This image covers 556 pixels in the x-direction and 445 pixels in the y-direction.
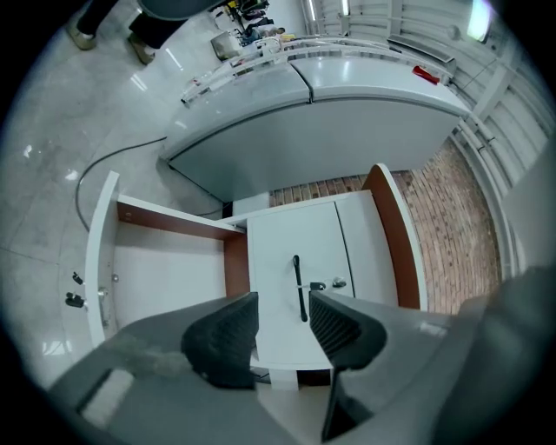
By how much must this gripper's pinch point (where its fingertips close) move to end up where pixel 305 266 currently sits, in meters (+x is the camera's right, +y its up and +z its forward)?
(0.033, -0.017, 0.110)

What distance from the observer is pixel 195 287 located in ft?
0.89

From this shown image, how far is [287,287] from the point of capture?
21.6 centimetres

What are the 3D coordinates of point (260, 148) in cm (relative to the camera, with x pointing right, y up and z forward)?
(-8.9, 32.4, 49.8)

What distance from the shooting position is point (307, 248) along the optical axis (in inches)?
8.97

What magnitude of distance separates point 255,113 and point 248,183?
0.41 m

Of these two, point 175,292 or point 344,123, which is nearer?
point 175,292

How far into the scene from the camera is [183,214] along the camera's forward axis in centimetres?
20.3

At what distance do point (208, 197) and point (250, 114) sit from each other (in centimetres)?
57.9

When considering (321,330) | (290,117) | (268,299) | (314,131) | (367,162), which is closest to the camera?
(321,330)

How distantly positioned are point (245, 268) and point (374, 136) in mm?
720

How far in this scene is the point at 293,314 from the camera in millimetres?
200

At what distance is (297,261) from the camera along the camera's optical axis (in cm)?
21.4

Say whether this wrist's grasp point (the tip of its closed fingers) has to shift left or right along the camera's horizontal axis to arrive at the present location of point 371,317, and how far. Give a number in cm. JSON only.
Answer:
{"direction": "right", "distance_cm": 3.1}

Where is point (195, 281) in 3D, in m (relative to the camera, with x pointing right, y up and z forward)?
(-0.211, -0.137, 0.276)

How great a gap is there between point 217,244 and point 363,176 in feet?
3.06

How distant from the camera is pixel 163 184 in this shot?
1.508ft

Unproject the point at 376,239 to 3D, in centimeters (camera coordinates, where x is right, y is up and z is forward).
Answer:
(16.7, -2.4, 20.1)

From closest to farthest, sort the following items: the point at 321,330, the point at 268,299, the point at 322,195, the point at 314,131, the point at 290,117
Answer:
the point at 321,330, the point at 268,299, the point at 290,117, the point at 314,131, the point at 322,195

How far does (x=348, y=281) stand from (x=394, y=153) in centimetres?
76.9

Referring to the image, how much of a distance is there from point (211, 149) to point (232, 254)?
0.44 meters

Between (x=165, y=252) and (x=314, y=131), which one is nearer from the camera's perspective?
(x=165, y=252)

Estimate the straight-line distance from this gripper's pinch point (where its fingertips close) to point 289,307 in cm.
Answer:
12.9

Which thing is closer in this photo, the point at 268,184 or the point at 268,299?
the point at 268,299

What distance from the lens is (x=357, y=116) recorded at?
363 millimetres

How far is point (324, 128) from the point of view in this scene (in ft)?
1.38

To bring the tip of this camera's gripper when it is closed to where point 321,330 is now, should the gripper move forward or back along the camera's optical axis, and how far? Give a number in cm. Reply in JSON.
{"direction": "back", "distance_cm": 3.5}
